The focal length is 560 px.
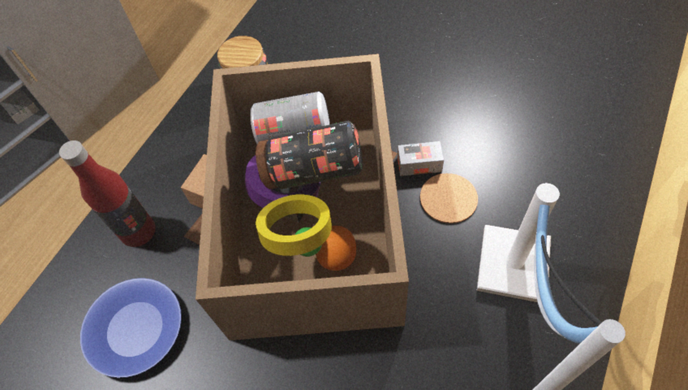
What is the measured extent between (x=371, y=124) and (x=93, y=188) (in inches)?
18.54

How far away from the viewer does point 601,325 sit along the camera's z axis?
369 millimetres

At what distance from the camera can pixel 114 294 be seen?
0.857m

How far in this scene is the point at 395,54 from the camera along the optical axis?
1.100 metres

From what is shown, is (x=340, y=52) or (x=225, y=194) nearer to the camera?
(x=225, y=194)

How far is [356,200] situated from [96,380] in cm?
47.5

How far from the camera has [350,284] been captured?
0.675 m

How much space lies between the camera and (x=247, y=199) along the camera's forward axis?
944 mm

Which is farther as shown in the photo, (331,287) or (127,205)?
(127,205)

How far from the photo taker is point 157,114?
210.9 cm

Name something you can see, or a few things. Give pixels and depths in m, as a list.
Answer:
- jar (309, 156): 0.763 m
- plate (130, 327): 0.839 m
- coaster (449, 197): 0.919 m
- bottle (109, 197): 0.796 m

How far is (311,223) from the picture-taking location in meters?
0.913

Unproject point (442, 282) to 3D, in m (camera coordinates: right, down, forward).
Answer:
(0.150, 0.133, 0.849)

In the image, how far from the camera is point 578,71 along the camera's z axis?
3.436ft

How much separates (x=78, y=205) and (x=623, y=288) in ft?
5.653

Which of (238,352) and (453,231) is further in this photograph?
(453,231)

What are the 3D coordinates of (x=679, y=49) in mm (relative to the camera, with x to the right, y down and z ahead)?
(638, -277, 1059)

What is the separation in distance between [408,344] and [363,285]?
18.0 cm
